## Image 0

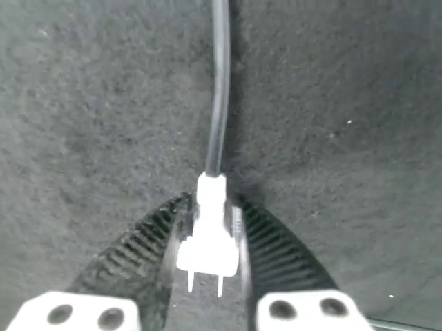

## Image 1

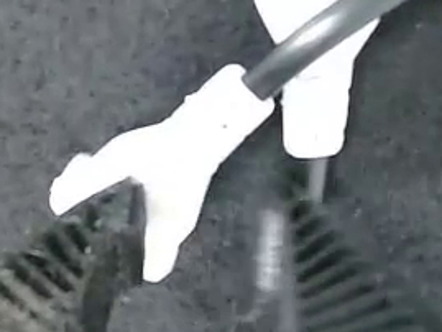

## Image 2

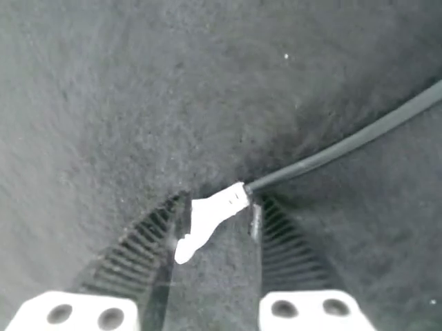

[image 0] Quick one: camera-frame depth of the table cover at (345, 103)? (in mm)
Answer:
Roughly 108 mm
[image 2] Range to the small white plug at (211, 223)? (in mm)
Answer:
Roughly 116 mm
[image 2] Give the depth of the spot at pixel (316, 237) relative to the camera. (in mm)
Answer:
Roughly 108 mm
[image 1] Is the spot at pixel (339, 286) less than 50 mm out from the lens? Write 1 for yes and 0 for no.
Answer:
0
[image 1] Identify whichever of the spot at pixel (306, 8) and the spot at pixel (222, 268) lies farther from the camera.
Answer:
The spot at pixel (222, 268)
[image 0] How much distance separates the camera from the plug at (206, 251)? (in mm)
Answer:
Roughly 122 mm
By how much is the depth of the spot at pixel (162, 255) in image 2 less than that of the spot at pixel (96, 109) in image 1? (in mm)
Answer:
29 mm
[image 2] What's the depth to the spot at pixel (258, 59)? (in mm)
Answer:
Roughly 94 mm
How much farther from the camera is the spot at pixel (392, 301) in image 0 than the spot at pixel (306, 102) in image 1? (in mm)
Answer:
72 mm
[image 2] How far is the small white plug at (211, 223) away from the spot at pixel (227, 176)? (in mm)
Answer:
Roughly 20 mm
